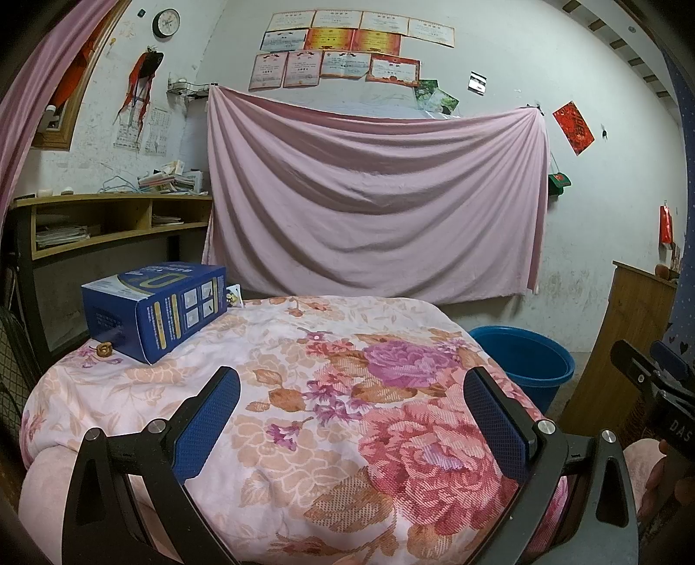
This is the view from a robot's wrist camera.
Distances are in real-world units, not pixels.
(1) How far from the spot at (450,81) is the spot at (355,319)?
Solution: 1.420 metres.
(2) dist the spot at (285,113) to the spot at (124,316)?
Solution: 1.253 metres.
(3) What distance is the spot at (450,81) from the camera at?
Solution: 1.029 metres.
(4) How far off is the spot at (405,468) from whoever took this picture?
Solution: 0.146 metres.
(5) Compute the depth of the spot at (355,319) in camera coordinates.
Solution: 0.468 metres.
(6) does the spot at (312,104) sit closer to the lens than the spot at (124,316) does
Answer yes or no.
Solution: No.
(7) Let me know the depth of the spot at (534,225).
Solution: 1.137 metres.
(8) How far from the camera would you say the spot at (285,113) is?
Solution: 1.067 metres.
